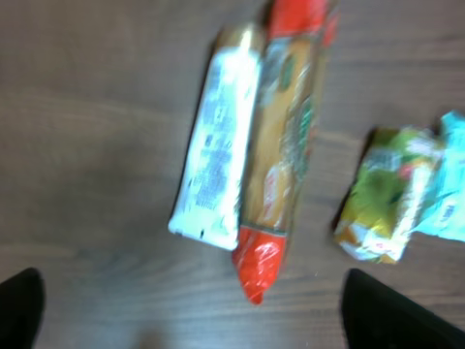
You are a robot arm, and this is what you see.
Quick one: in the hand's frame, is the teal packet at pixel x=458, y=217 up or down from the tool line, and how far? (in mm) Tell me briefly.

The gripper should go 113 mm down.

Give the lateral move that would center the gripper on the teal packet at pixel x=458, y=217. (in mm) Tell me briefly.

I'd say 288 mm right.

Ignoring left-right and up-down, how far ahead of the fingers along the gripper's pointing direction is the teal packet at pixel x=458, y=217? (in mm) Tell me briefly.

Approx. 207 mm.

